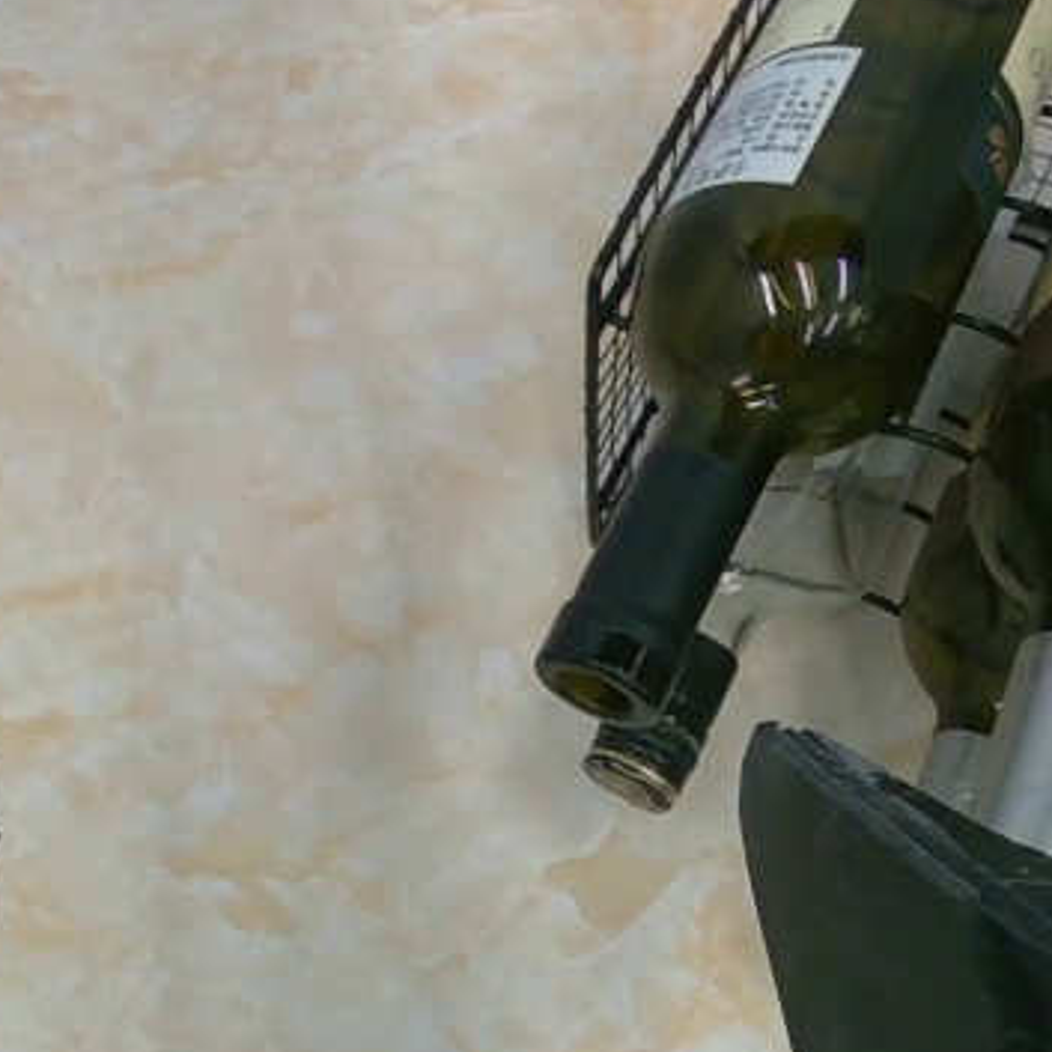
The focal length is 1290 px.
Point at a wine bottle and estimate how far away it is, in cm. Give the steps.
Position in the image: (821, 225)
Endpoints: (665, 214), (936, 332)
Apparent size = sqrt((936 - 665)^2 + (332 - 214)^2) = 296 px
True size: about 6.8 cm
Depth = focal length * true size / apparent size = 1290 * 6.8 / 296 = 29.6 cm
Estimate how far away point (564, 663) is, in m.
0.274
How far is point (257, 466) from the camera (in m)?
0.486
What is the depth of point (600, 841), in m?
0.413
